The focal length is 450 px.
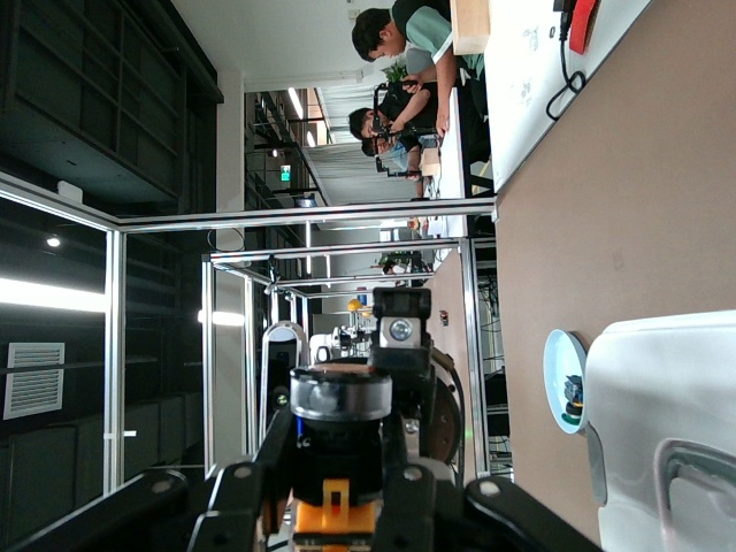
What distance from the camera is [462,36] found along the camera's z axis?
1.296 meters

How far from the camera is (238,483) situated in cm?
11.2

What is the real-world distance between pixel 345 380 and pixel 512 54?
115.9 centimetres

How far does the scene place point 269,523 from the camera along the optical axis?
0.121 metres

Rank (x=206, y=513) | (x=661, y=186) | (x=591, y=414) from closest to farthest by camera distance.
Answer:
(x=206, y=513)
(x=591, y=414)
(x=661, y=186)

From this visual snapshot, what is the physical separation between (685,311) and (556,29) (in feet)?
1.925

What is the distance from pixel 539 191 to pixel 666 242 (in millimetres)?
452

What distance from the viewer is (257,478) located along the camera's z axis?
114 millimetres

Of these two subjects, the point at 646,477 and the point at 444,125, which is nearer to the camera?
the point at 646,477

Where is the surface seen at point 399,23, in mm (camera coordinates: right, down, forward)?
(141, -1255, 2181)

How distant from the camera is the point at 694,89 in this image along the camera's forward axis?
460 millimetres

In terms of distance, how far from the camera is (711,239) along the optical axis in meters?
0.445

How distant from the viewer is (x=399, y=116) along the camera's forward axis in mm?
2742

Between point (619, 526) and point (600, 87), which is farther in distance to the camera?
point (600, 87)

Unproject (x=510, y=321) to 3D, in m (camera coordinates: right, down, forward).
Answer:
(0.384, 0.120, 1.230)

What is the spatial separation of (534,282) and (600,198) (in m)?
0.363

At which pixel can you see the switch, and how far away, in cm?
[343, 454], 13.9 cm

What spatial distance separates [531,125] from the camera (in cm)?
96.9
